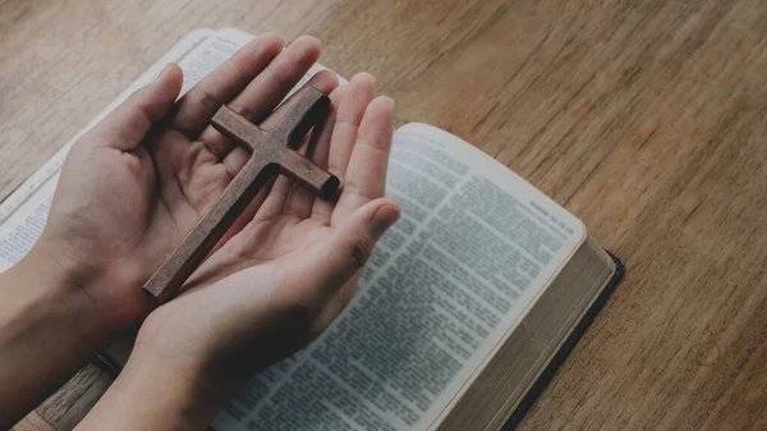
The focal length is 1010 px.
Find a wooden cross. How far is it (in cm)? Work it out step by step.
Location: (248, 180)
Edge pixels: (154, 296), (322, 94)
Size in pixels = sqrt((322 - 154)**2 + (296 - 94)**2) = 263 px
Physical size ~ 12.7 cm
Depth = focal length * physical size / size in pixels = 1010 * 12.7 / 263 = 48.8 cm
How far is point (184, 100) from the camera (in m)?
0.53
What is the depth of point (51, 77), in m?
0.60
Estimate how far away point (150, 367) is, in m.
0.46
